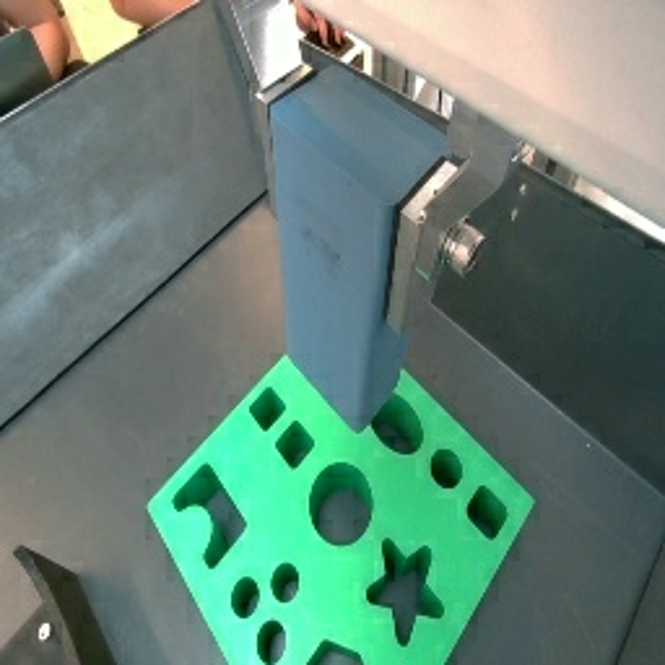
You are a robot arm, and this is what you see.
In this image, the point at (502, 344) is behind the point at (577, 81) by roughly 366 millimeters.
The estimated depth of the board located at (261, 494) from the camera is 339 millimeters.
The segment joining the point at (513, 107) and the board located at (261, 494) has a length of 313 millimeters.
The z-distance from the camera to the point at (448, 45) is 72 millimeters.
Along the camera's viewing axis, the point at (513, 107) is 68 millimeters out.
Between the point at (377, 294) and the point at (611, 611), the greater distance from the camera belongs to the point at (611, 611).
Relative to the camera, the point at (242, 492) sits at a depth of 342 millimeters.
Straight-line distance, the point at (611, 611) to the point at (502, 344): 195 millimeters.
